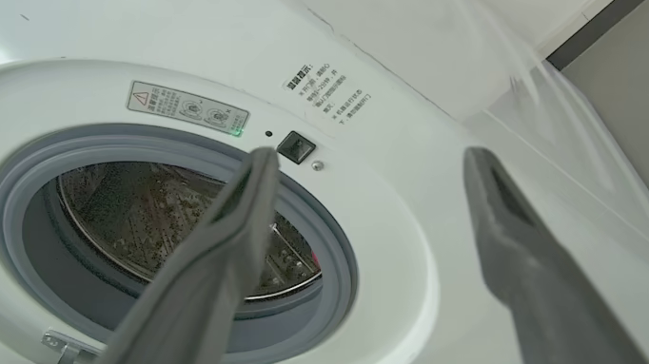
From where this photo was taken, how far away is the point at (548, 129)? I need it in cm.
45.5 cm or so.
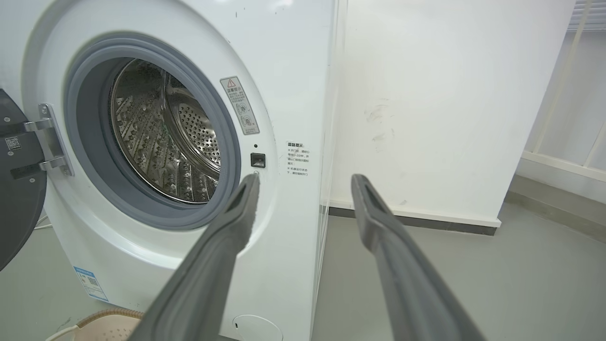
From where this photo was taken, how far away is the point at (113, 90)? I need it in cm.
45.3 cm or so.
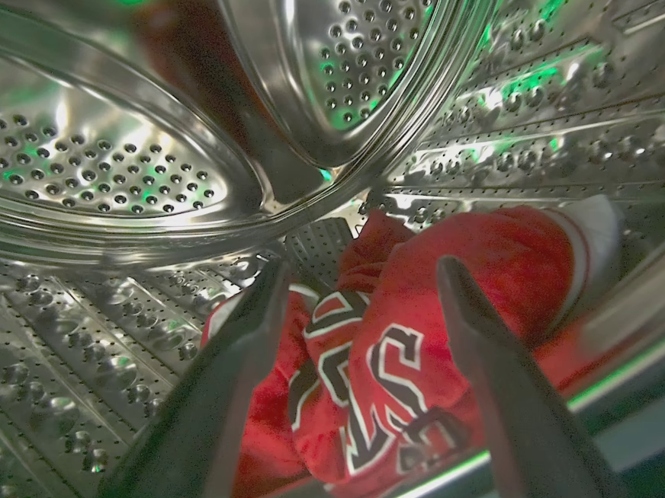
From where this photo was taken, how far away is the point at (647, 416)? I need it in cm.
10.7 cm or so.
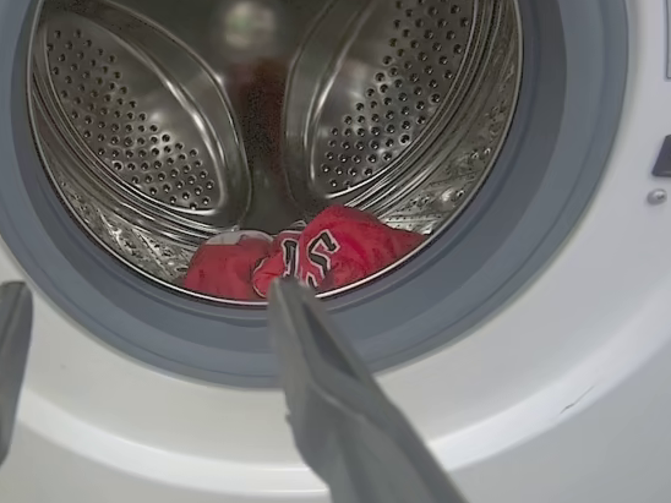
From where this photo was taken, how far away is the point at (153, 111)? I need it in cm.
69.1 cm or so.
